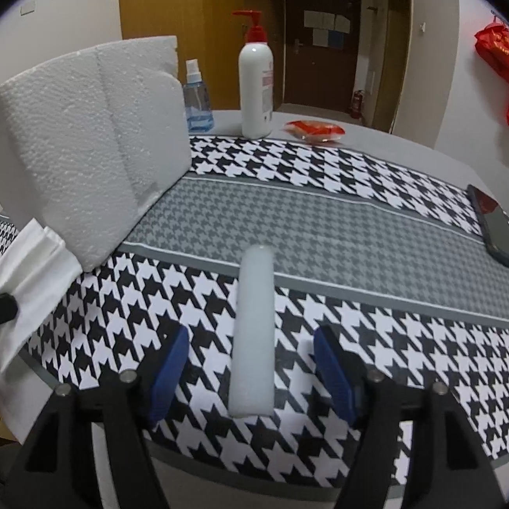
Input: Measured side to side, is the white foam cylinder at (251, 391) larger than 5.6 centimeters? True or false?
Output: false
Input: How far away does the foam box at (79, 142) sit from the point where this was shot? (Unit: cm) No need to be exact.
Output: 10 centimeters
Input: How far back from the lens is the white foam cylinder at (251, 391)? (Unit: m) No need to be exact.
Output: 0.11 meters
